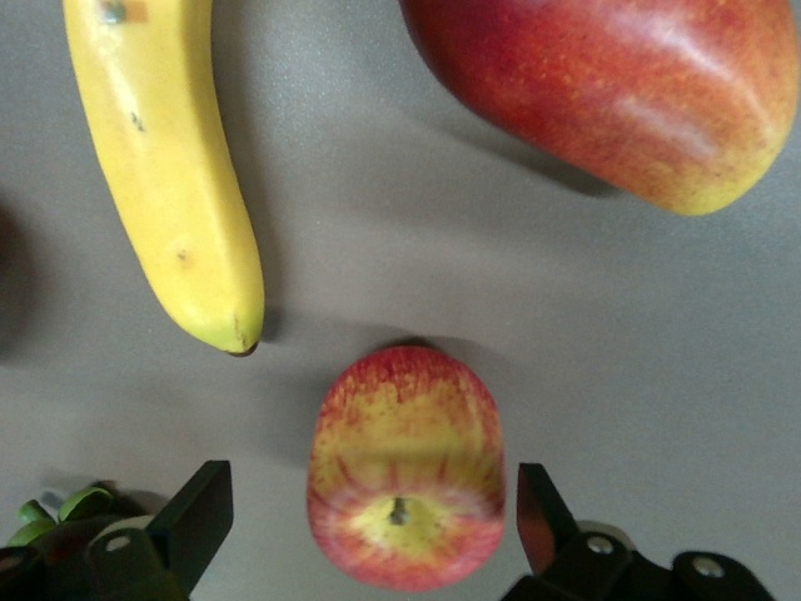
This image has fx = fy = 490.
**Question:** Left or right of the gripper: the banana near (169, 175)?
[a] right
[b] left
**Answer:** [b] left

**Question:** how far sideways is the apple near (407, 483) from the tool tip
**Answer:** right 1.1 cm

